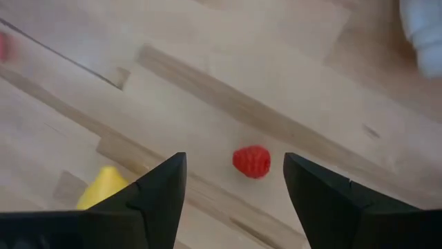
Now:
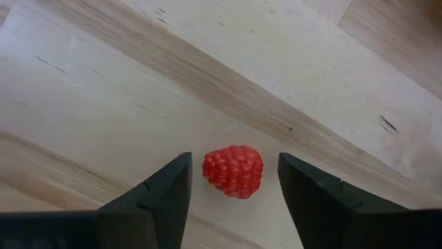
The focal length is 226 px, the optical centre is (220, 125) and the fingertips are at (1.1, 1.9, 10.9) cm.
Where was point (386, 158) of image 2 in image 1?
[372, 157]
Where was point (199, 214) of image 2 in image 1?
[229, 189]
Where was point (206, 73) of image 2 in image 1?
[234, 101]
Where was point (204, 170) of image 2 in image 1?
[233, 160]
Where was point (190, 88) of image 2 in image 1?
[224, 110]
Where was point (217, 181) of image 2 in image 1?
[240, 167]
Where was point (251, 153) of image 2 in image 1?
[262, 150]
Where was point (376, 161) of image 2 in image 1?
[363, 159]
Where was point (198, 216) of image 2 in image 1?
[228, 191]
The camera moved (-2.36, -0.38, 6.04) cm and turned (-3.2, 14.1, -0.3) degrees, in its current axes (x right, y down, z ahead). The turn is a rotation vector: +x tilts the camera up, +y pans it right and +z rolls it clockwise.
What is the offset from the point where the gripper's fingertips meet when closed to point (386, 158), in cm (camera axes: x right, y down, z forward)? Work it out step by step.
Same point in image 1: (372, 157)
Lens distortion: small
Without the rotation = (372, 157) rotated by (3.2, -14.1, 0.3) degrees = (301, 142)
Parallax in x = 301 − 386 = -85 px
Pixels from centre = 301 − 220 = 81 px
Depth = (focal length × move right − pixels from centre × move ahead) / parallax = (226 × (-2.36) − 81 × 6.04) / (-85) = (-533.36 − 489.24) / (-85) = -1022.6 / (-85) = 12.0 cm
Right of the camera = (x − centre x) × depth / focal length = (386 − 220) × 12.0 / 226 = 8.8 cm
Down from the camera = (y − centre y) × depth / focal length = (158 − 125) × 12.0 / 226 = 1.8 cm
Offset = (right, down, depth) − fingertips = (8.8, 1.8, 12.0) − (1.1, 1.9, 10.9) = (7.7, -0.1, 1.1) cm
Would the fingertips close on that exact spot? no
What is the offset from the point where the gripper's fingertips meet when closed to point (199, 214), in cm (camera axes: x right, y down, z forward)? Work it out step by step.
Same point in image 1: (229, 189)
Lens distortion: small
Without the rotation = (229, 189) rotated by (3.2, -14.1, 0.3) degrees = (173, 177)
Parallax in y = 177 − 214 = -37 px
Pixels from centre = 177 − 125 = 52 px
Depth = (focal length × move down − pixels from centre × move ahead) / parallax = (226 × (-0.38) − 52 × 6.04) / (-37) = (-85.88 − 314.08) / (-37) = -399.96 / (-37) = 10.8 cm
Right of the camera = (x − centre x) × depth / focal length = (199 − 220) × 10.8 / 226 = -1.0 cm
Down from the camera = (y − centre y) × depth / focal length = (214 − 125) × 10.8 / 226 = 4.3 cm
Offset = (right, down, depth) − fingertips = (-1.0, 4.3, 10.8) − (1.1, 1.9, 10.9) = (-2.1, 2.4, -0.1) cm
Would the fingertips close on that exact spot? no
